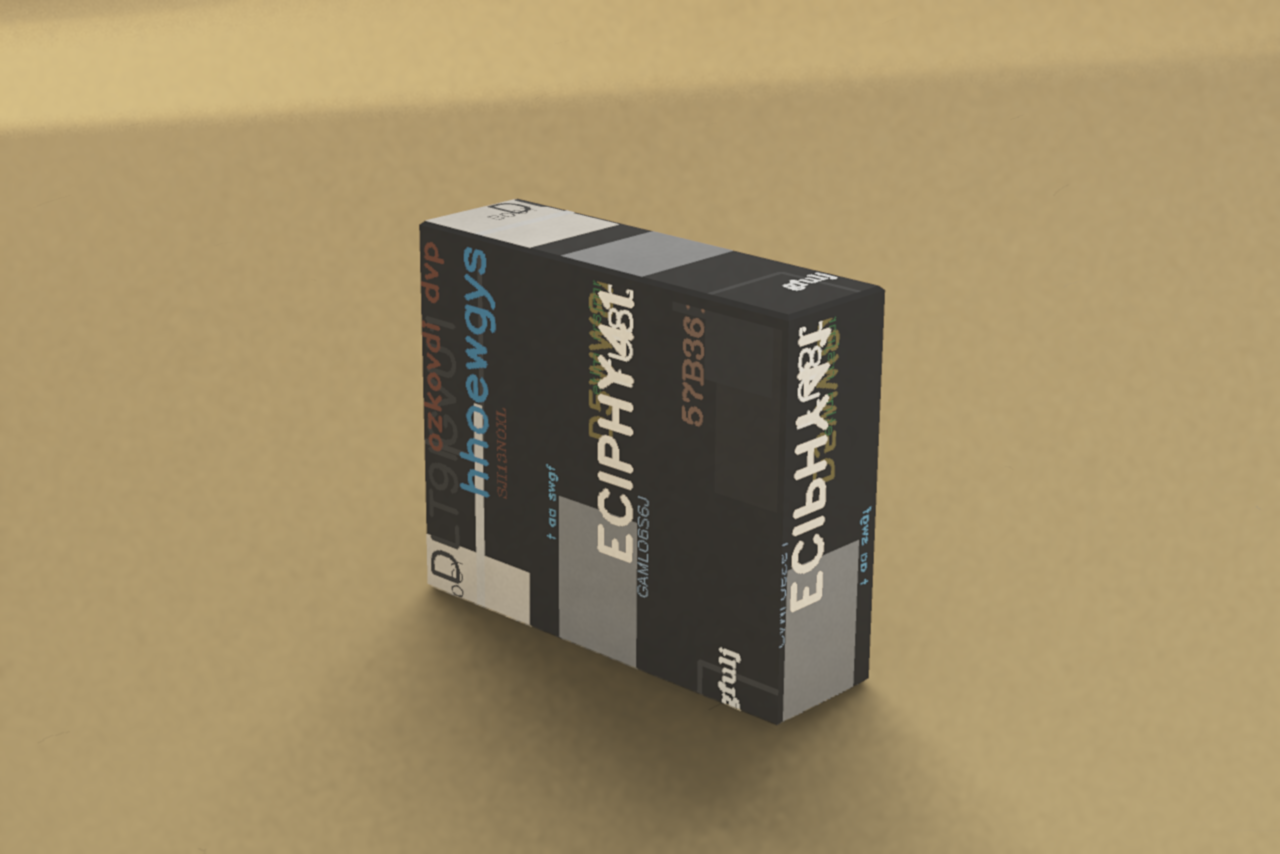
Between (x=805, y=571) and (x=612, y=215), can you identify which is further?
(x=612, y=215)

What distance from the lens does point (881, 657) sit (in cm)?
45.0

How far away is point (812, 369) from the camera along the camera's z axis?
1.329 ft

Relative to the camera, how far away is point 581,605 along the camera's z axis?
0.450 meters

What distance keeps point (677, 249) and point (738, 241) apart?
303 mm

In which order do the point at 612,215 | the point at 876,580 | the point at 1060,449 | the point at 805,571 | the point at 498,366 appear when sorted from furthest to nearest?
1. the point at 612,215
2. the point at 1060,449
3. the point at 876,580
4. the point at 498,366
5. the point at 805,571

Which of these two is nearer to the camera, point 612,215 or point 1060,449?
point 1060,449

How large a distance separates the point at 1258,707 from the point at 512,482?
0.143 meters

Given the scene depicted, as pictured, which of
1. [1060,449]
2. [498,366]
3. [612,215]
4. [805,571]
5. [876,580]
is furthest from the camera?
[612,215]

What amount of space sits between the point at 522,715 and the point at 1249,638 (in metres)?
0.142

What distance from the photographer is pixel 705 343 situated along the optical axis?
412 millimetres

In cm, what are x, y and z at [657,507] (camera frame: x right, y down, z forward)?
(0.3, 1.4, 42.9)

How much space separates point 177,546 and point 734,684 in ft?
0.448

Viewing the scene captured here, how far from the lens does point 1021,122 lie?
907 millimetres

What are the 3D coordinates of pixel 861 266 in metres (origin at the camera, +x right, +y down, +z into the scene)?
(0.066, -0.048, 0.712)

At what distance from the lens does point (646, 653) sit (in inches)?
17.34

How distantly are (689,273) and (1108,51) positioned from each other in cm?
67.2

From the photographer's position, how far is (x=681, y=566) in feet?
1.407

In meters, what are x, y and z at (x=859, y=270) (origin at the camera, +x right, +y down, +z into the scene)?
(0.065, -0.046, 0.707)

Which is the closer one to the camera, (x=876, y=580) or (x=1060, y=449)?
(x=876, y=580)

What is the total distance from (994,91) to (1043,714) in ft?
1.873

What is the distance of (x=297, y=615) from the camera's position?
46.7 cm

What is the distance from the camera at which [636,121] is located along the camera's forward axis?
904mm
